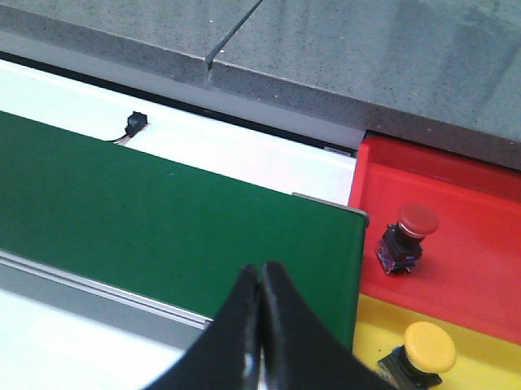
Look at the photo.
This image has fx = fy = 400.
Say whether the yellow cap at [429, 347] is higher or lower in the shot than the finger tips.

lower

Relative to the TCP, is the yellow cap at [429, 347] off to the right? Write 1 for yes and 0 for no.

1

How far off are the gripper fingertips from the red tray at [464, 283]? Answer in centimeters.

roughly 38.8 centimetres

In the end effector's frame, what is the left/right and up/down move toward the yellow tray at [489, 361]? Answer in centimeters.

20.7 centimetres right / 20.8 centimetres down

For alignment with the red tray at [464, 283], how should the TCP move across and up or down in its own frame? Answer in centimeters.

21.5 centimetres right / 17.8 centimetres down

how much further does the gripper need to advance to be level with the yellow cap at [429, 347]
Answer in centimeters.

roughly 13.9 centimetres

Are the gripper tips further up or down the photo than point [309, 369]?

up

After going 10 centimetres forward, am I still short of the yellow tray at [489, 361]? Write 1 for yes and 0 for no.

1

